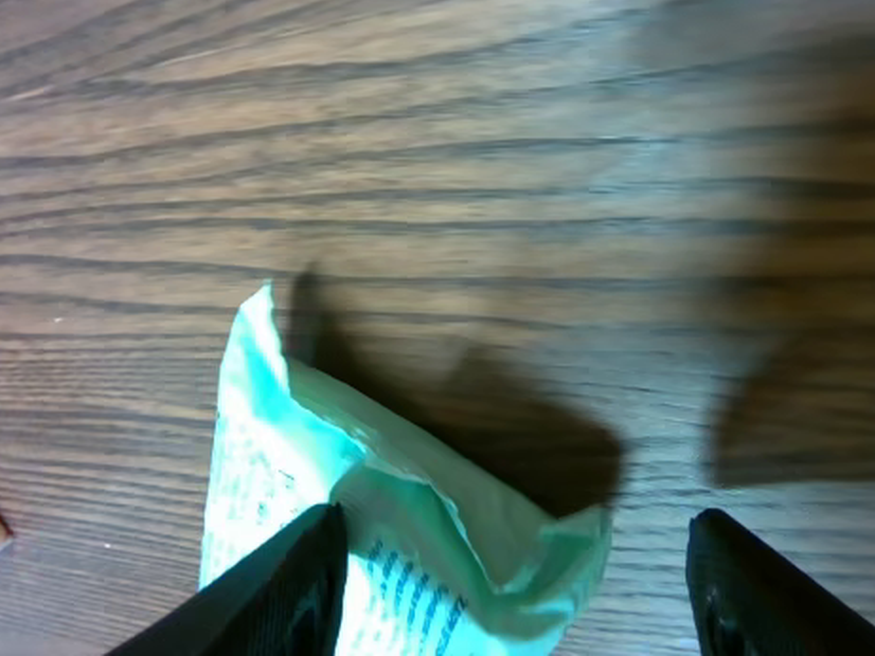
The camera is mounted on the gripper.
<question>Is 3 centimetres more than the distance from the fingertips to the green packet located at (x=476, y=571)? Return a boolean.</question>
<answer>true</answer>
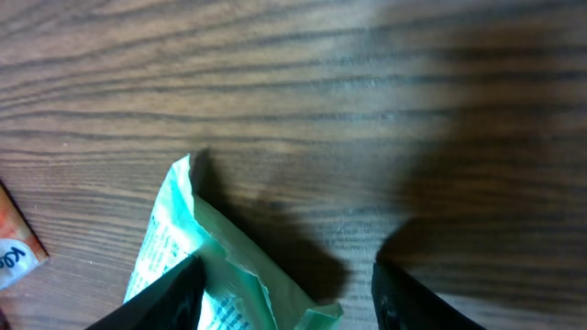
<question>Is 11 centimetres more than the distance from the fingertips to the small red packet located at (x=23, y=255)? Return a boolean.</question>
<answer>false</answer>
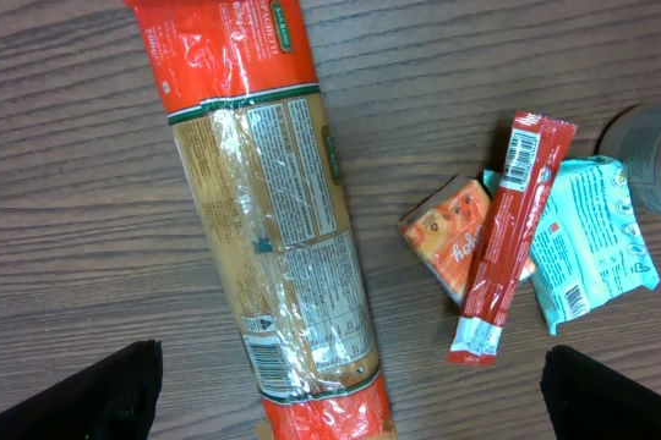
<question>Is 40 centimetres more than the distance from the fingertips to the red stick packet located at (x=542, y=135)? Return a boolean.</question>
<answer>true</answer>
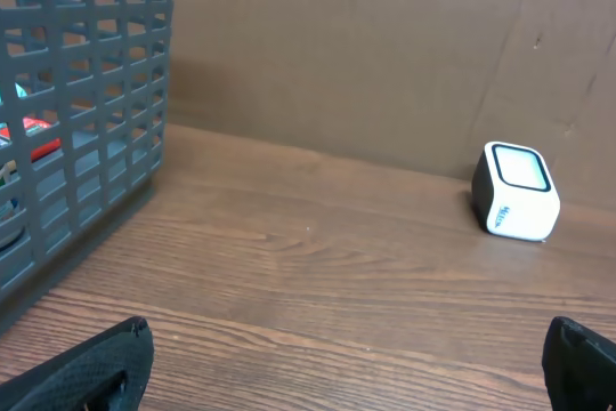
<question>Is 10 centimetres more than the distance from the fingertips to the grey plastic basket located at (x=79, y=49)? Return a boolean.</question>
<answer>false</answer>
